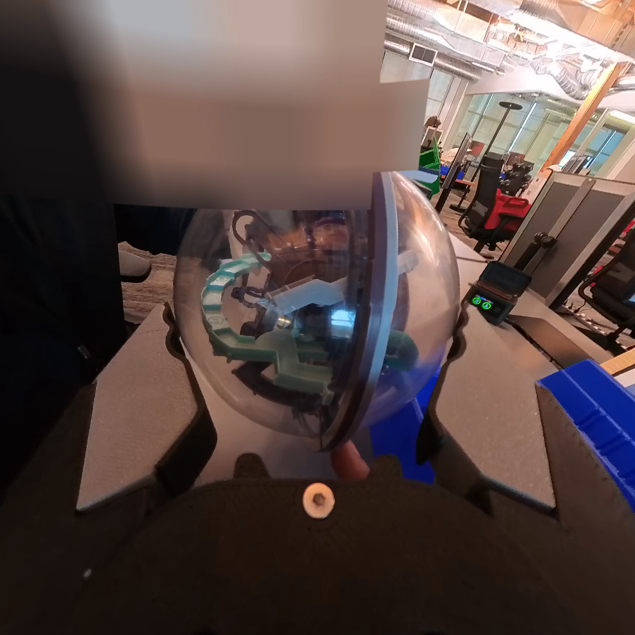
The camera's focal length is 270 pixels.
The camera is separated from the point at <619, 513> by 52 millimetres.
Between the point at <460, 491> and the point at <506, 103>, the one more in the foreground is the point at <460, 491>.
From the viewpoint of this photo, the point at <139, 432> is 65 millimetres away.
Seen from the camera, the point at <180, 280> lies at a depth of 115 millimetres.
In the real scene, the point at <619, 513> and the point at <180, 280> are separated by 144 millimetres, point to point.
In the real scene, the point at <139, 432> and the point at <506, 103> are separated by 6854 millimetres, point to point.
